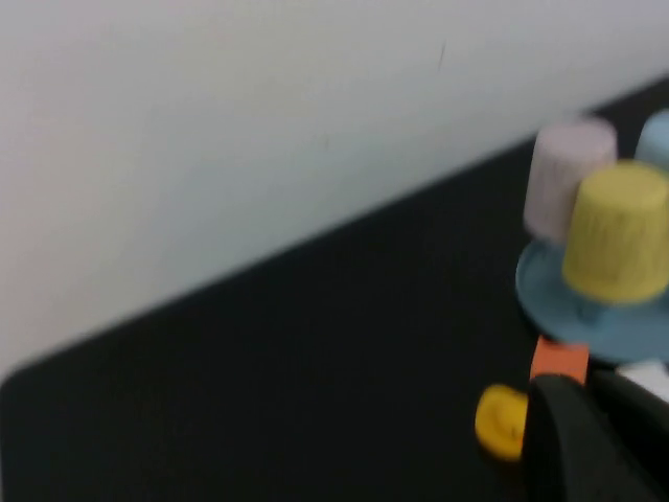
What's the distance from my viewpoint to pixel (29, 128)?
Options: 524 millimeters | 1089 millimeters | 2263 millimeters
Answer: 524 millimeters
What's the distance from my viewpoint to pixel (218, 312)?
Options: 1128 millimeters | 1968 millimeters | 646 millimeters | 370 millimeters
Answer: 646 millimeters
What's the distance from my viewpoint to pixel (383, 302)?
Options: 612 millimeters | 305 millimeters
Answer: 612 millimeters
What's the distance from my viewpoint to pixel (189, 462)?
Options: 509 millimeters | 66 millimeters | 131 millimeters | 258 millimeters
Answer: 509 millimeters
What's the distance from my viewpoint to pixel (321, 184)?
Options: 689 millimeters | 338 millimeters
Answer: 689 millimeters
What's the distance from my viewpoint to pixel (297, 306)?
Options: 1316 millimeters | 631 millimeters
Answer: 631 millimeters
